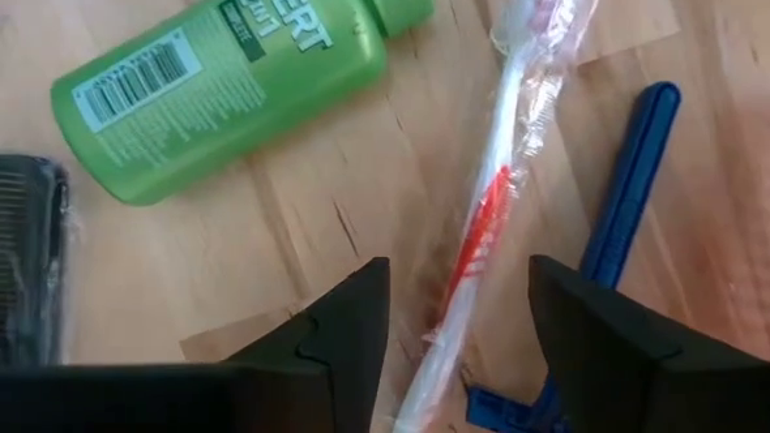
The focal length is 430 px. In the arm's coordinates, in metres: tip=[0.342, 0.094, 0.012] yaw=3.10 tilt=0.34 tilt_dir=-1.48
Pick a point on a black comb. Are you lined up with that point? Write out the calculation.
Black comb: pixel (33, 179)
Going straight down, the gripper lands at: (464, 262)
Error right in the image ≈ -0.128 m
Error up in the image ≈ 0.024 m
Image right, in the arm's axes = (cos(yaw), sin(yaw)) = (cos(3.10), sin(3.10)) = (-0.999, 0.042)
Image up, in the arm's axes = (-sin(yaw), cos(yaw)) = (-0.042, -0.999)
Move = error right * image right + error up * image up = -0.128 * (-0.999, 0.042) + 0.024 * (-0.042, -0.999) = (0.127, -0.029) m
Target = tip + move = (0.342, 0.094) + (0.127, -0.029) = (0.469, 0.065) m
Length of the move = sqrt(0.127^2 + (-0.029)^2) = 0.130 m
Lined up (within 0.02 m)? 0.130 >= 0.02, so no
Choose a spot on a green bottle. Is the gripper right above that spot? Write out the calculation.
Green bottle: pixel (244, 65)
Going straight down, the gripper lands at: (464, 262)
Error right in the image ≈ -0.053 m
Error up in the image ≈ 0.050 m
Image right, in the arm's axes = (cos(yaw), sin(yaw)) = (cos(3.10), sin(3.10)) = (-0.999, 0.042)
Image up, in the arm's axes = (-sin(yaw), cos(yaw)) = (-0.042, -0.999)
Move = error right * image right + error up * image up = -0.053 * (-0.999, 0.042) + 0.050 * (-0.042, -0.999) = (0.051, -0.052) m
Target = tip + move = (0.342, 0.094) + (0.051, -0.052) = (0.393, 0.042) m
Length of the move = sqrt(0.051^2 + (-0.052)^2) = 0.073 m
Lined up (within 0.02 m)? 0.073 >= 0.02, so no
